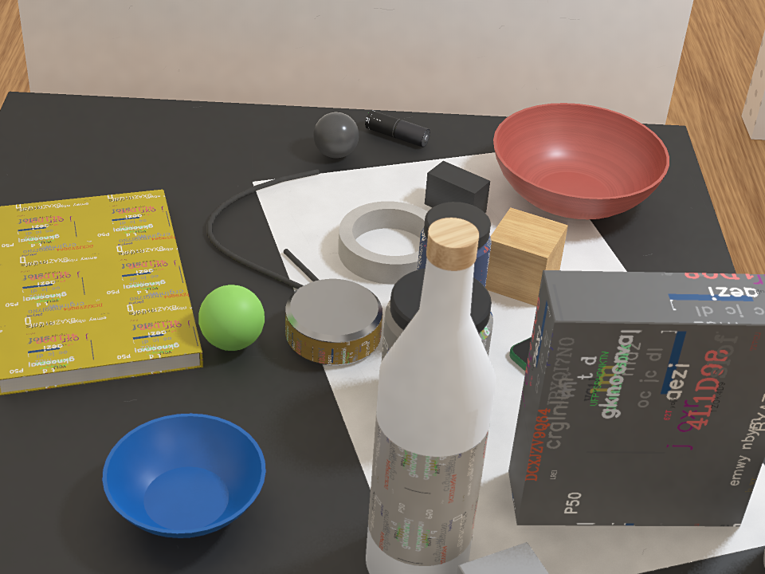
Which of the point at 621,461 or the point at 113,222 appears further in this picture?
the point at 113,222

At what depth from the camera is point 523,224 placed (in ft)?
3.859

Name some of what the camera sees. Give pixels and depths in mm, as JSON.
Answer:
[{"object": "cube", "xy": [523, 254], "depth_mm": 1147}, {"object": "ball", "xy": [231, 317], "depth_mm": 1067}]

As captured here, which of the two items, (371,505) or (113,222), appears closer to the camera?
(371,505)

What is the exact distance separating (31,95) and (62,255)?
326mm

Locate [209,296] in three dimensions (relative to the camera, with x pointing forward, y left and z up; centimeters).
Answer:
(108.2, 14.8, -0.8)

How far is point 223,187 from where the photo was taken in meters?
1.296

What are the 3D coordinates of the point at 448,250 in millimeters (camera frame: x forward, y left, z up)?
(738, -38, 21)

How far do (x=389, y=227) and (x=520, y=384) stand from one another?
246mm

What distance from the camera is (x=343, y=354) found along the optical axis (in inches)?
42.67

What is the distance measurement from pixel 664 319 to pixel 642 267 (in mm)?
392

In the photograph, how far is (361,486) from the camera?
38.98 inches

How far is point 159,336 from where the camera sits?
3.565ft

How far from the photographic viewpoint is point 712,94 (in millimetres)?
2828

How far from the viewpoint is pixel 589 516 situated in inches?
37.95

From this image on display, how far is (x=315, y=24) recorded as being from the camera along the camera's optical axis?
4.916 feet

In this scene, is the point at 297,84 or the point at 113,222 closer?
the point at 113,222

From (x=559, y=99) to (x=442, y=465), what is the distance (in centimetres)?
83.8
